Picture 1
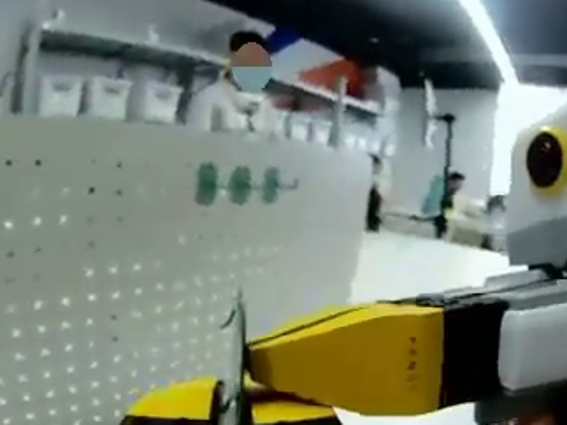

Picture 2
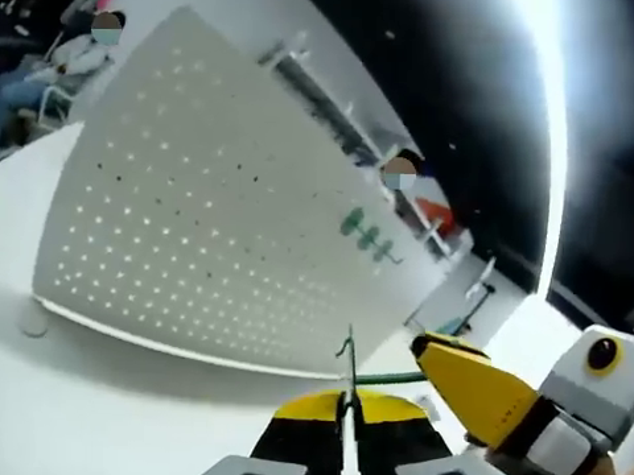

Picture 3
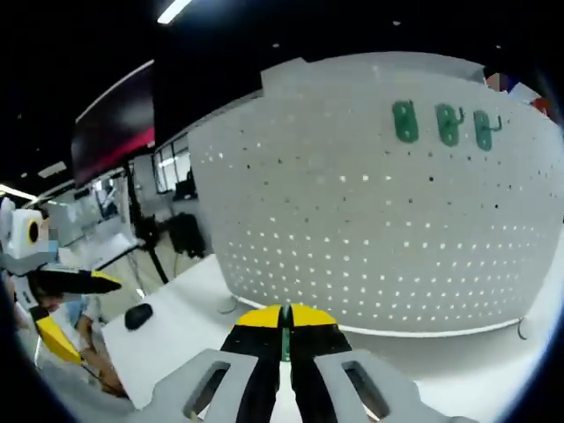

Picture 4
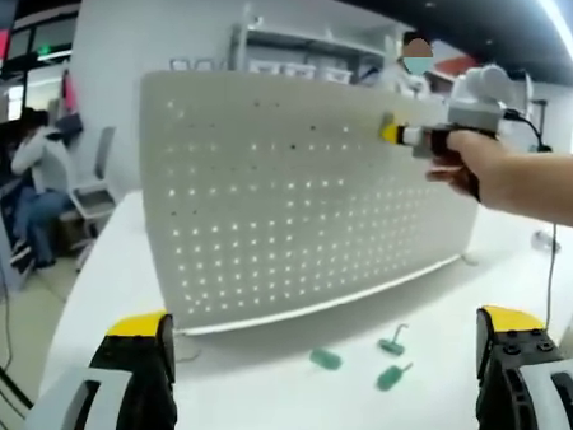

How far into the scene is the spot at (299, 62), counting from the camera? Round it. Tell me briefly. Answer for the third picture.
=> Around 214 centimetres.
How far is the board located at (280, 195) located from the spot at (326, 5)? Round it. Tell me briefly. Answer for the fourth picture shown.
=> Close to 320 centimetres.
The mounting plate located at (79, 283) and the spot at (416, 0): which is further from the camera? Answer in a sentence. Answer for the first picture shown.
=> It would be the spot at (416, 0).
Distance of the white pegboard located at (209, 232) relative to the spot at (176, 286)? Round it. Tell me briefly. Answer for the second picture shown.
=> Roughly 8 centimetres.
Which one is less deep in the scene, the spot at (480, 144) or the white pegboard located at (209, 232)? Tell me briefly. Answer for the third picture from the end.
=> the white pegboard located at (209, 232)
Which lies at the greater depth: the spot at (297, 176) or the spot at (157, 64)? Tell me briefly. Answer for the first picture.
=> Looks like the spot at (157, 64).
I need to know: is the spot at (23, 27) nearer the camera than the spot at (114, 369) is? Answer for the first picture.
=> No
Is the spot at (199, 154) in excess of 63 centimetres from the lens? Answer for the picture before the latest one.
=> No
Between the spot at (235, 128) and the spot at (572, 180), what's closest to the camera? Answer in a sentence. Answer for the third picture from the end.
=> The spot at (235, 128) is the nearer one.
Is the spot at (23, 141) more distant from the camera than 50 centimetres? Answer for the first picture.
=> No
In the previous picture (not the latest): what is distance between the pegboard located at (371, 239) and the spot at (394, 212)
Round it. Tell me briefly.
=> Roughly 4 centimetres in a straight line.
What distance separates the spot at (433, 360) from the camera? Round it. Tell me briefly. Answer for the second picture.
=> Roughly 8 centimetres.
